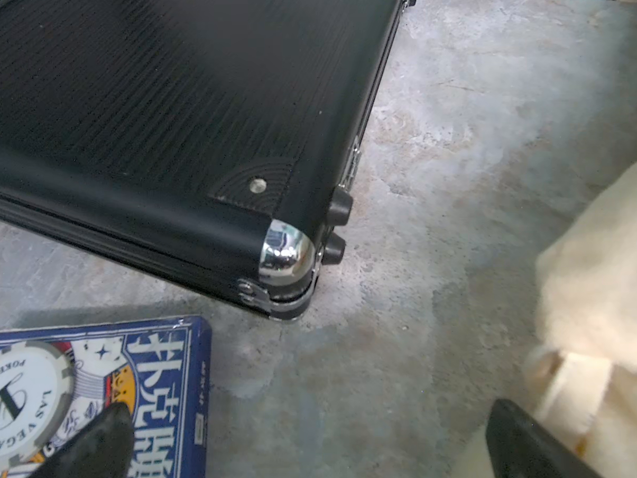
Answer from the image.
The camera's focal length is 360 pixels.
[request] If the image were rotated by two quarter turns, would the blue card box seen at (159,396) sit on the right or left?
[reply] Right
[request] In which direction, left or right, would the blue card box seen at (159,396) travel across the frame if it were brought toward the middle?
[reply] Right
